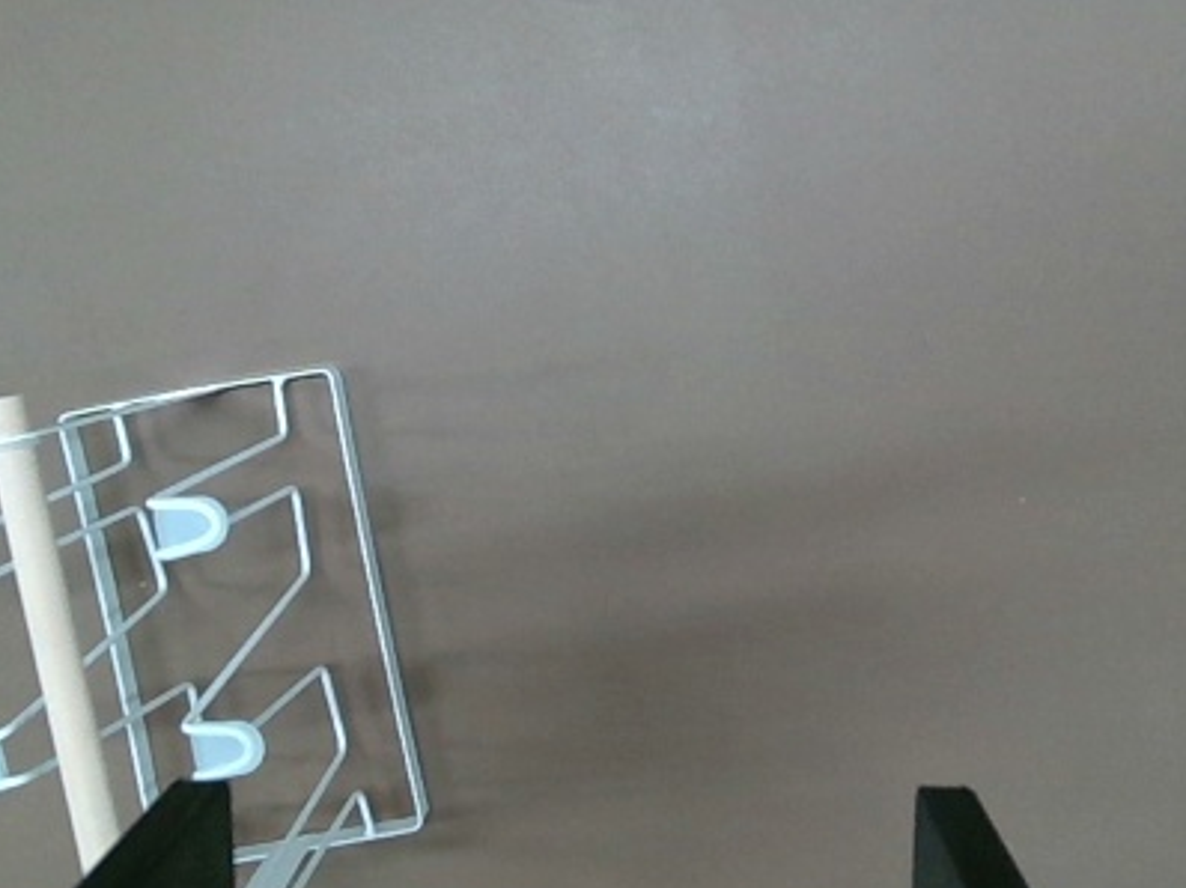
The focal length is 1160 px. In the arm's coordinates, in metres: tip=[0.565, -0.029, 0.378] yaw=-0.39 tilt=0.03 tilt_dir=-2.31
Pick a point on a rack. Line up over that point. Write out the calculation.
Rack: pixel (242, 597)
Going straight down, the gripper lands at: (639, 410)
Offset right in the image ~ -0.189 m
Offset up in the image ~ -0.085 m
Image right, in the arm's axes = (cos(yaw), sin(yaw)) = (cos(-0.39), sin(-0.39)) = (0.925, -0.380)
Image up, in the arm's axes = (-sin(yaw), cos(yaw)) = (0.380, 0.925)
Move = offset right * image right + offset up * image up = -0.189 * (0.925, -0.380) + (-0.085) * (0.380, 0.925) = (-0.207, -0.007) m
Goal = tip + move = (0.565, -0.029) + (-0.207, -0.007) = (0.358, -0.036) m
Distance to move = sqrt((-0.207)**2 + (-0.007)**2) = 0.207 m
Lined up before moving (within 0.02 m)? 0.207 >= 0.02, so no
